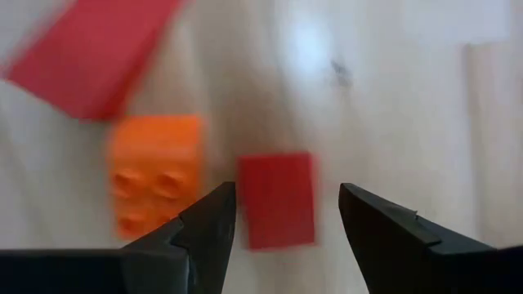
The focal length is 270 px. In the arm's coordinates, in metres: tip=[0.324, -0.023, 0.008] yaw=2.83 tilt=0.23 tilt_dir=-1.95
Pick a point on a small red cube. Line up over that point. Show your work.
Small red cube: at (276, 198)
Spot straight below the gripper: (291, 193)
Gap right in the image: about -0.006 m
Gap up in the image: about -0.001 m
Image right, in the arm's axes = (cos(yaw), sin(yaw)) = (cos(2.83), sin(2.83)) = (-0.952, 0.307)
Image up, in the arm's axes = (-sin(yaw), cos(yaw)) = (-0.307, -0.952)
Move = gap right * image right + gap up * image up = -0.006 * (-0.952, 0.307) + (-0.001) * (-0.307, -0.952) = (0.006, -0.001) m
Goal = tip + move = (0.324, -0.023) + (0.006, -0.001) = (0.330, -0.024) m
Distance to move = sqrt(0.006^2 + (-0.001)^2) = 0.006 m
Lined up before moving (within 0.02 m)? 0.006 < 0.02, so yes
